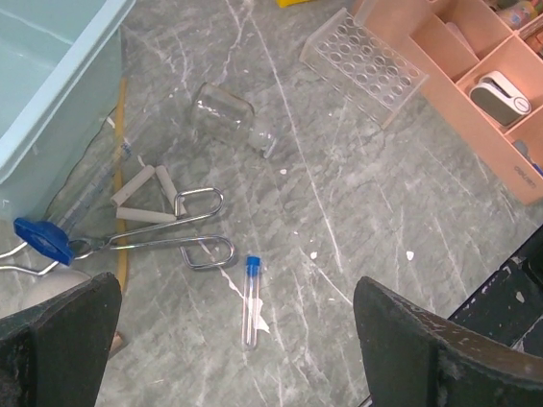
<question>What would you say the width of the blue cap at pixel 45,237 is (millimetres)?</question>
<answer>roughly 26 millimetres</answer>
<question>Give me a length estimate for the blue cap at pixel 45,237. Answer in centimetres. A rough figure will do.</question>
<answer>5 centimetres or so.</answer>
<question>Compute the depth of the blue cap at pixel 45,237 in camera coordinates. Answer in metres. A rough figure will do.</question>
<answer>Looks like 0.32 metres.</answer>
